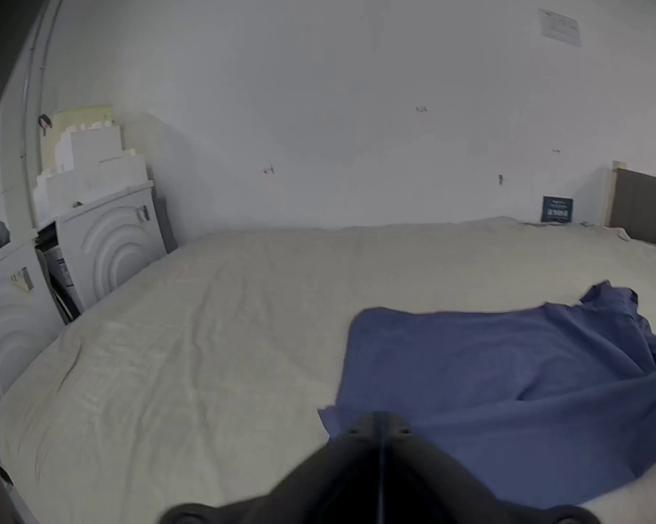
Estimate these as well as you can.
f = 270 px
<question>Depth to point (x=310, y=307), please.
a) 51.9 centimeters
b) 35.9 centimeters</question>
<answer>a</answer>
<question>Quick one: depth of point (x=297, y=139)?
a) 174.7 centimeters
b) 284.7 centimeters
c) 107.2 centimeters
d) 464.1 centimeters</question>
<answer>c</answer>
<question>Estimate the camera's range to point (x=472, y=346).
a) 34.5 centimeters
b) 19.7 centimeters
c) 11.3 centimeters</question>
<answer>a</answer>
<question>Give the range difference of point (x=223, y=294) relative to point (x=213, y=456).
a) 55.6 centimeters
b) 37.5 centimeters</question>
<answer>b</answer>
